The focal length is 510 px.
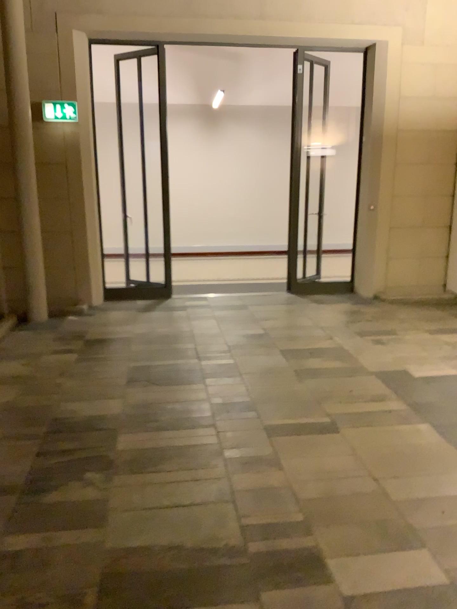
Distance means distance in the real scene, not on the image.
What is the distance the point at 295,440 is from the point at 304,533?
0.83 meters

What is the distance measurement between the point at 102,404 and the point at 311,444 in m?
1.45

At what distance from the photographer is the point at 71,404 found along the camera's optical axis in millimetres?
3500

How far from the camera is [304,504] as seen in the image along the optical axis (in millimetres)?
2445

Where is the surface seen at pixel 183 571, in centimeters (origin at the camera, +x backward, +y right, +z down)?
(-203, -18, 108)

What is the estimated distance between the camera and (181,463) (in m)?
2.79

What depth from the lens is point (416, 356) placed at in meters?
4.49

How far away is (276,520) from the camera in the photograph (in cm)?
232

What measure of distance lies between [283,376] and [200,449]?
1292 mm

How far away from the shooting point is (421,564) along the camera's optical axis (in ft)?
6.81

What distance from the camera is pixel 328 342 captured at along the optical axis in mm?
4895

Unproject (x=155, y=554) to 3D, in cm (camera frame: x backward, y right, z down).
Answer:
(-212, -30, 106)

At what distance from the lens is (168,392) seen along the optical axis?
146 inches

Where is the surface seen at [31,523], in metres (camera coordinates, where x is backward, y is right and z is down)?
(-2.30, -0.88, 1.02)

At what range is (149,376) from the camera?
4.02 meters

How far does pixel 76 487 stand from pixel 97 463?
23 centimetres

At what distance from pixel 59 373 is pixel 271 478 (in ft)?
6.93

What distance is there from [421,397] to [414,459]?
91 cm
